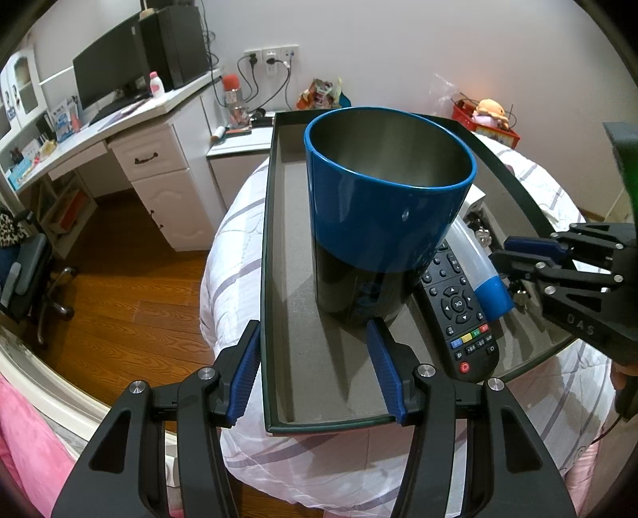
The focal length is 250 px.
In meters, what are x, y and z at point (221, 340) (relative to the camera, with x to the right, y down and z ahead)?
(-0.063, 0.055, 0.158)

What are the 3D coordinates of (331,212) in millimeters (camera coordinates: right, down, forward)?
(7, -17, 82)

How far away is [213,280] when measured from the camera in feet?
0.62

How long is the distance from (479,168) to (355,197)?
249 mm

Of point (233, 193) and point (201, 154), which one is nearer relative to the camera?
point (201, 154)

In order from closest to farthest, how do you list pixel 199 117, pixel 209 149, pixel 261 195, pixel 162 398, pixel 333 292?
pixel 162 398 < pixel 333 292 < pixel 261 195 < pixel 199 117 < pixel 209 149

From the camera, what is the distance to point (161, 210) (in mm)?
866

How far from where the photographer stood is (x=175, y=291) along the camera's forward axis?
3.151 feet

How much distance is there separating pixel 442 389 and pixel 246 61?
124.5 centimetres

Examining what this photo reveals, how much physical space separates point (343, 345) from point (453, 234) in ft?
0.39

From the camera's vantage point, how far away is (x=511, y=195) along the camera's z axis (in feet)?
0.58

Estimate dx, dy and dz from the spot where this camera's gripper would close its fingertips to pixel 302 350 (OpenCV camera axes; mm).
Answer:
(-5, 20, 14)

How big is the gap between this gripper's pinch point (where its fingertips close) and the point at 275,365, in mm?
33

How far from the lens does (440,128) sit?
85mm

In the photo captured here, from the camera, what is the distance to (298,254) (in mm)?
187

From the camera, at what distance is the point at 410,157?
0.339 feet

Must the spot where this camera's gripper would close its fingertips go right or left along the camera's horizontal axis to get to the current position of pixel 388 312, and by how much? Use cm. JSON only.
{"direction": "right", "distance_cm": 4.3}

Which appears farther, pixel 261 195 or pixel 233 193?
pixel 233 193

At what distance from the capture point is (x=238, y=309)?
163mm

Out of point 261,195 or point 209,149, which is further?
point 209,149

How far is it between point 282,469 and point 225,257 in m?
0.17

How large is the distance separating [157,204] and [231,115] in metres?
0.49

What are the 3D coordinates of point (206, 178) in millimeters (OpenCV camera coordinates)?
(-416, -328, 866)

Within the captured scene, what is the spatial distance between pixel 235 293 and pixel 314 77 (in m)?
1.11

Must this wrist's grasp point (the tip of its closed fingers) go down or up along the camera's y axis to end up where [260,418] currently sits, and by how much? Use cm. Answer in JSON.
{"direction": "down", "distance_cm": 5.8}

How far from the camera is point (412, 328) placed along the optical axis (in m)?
0.15

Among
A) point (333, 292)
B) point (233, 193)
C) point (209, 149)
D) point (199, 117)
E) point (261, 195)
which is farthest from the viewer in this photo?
point (233, 193)
